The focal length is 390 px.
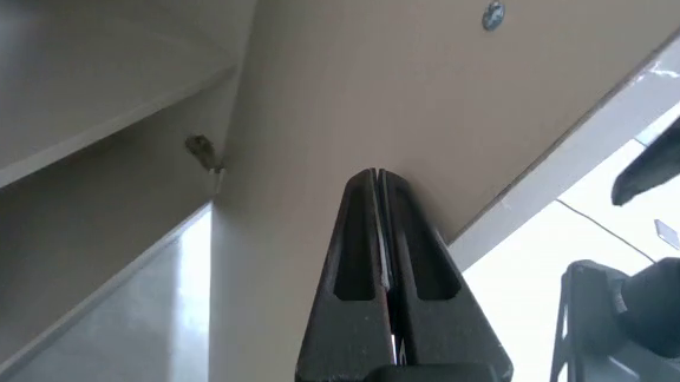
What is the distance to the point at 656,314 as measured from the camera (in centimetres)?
35.2

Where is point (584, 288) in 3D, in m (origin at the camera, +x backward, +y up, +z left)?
(-0.405, -0.105, -0.265)

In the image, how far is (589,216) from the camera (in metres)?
1.155

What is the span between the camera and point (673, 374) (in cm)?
35.1

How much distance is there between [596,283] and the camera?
1.333 feet

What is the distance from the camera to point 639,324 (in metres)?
0.364

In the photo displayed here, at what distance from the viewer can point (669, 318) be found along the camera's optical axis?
343 mm

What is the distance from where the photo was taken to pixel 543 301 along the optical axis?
2.993 ft

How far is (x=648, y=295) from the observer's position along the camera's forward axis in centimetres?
36.2

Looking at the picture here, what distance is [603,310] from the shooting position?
1.271 ft
